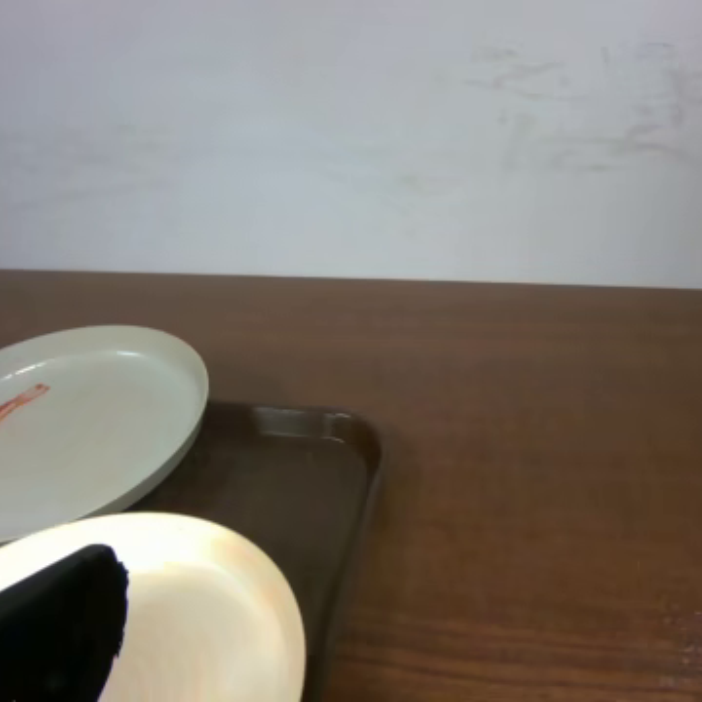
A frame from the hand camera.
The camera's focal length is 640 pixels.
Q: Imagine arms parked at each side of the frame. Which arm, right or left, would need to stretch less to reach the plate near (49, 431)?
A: left
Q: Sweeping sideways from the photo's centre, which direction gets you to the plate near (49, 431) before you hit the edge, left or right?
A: left
